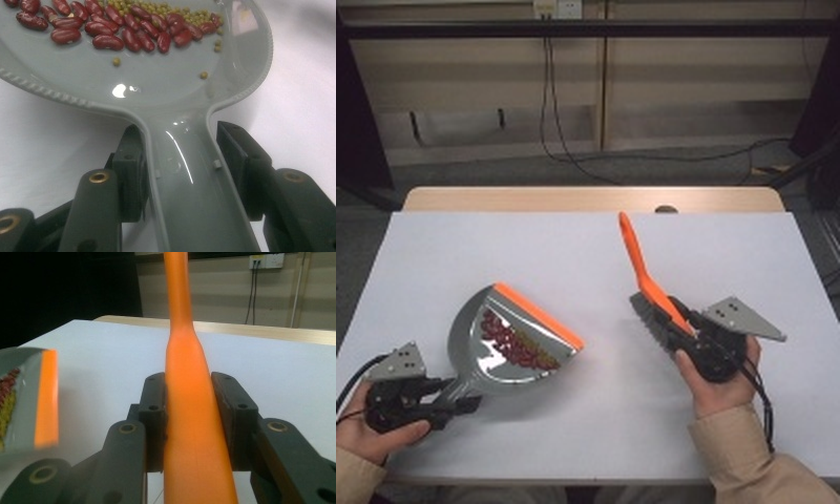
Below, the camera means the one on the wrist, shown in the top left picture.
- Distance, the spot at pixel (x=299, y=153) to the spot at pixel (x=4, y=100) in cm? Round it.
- 23 cm
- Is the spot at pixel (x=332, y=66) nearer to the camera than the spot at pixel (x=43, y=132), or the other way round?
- the spot at pixel (x=43, y=132)
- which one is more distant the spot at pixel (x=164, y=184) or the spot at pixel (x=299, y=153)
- the spot at pixel (x=299, y=153)
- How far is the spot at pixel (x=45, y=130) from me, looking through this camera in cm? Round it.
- 15 cm
